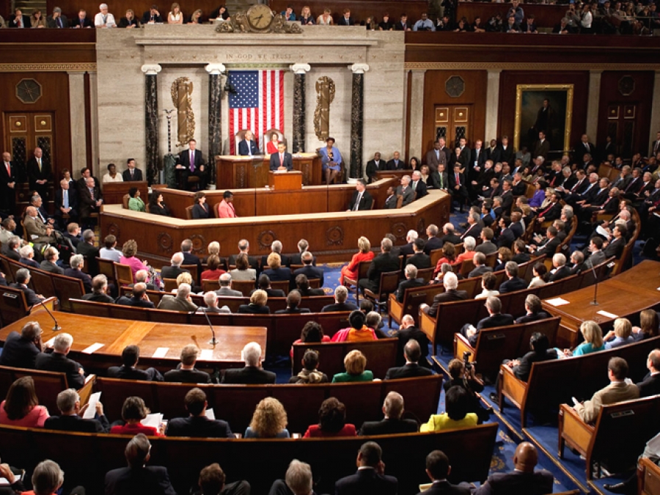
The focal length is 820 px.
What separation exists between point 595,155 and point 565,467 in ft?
46.6

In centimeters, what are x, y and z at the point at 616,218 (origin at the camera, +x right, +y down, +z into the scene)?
(433, -43, 1241)

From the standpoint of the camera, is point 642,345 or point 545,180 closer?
point 642,345

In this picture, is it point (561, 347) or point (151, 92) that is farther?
point (151, 92)

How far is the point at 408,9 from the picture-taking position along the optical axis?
18552mm

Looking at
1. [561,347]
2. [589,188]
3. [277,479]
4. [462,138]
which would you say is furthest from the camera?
[462,138]

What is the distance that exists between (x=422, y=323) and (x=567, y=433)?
2619mm

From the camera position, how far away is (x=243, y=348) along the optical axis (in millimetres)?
6970

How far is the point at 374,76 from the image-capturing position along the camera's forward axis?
1740 centimetres

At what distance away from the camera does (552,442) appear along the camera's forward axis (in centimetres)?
698

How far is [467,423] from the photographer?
5869mm

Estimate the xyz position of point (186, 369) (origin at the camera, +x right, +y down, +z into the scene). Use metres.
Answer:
(-1.12, 0.96, 6.44)

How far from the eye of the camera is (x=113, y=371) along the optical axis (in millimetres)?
6440

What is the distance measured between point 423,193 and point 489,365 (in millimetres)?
7493

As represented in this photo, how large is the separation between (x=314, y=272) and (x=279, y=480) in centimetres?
501

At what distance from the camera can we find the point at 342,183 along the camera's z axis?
1736 cm

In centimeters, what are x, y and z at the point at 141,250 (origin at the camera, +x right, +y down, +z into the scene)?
(-301, 5, 1311)

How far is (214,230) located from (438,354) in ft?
16.0

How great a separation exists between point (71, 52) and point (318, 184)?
5.41 metres

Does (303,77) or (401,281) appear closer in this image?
(401,281)

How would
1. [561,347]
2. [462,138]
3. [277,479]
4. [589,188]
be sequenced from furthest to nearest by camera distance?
[462,138] → [589,188] → [561,347] → [277,479]

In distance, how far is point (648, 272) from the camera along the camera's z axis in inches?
385

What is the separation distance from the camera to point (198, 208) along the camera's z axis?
43.2 ft
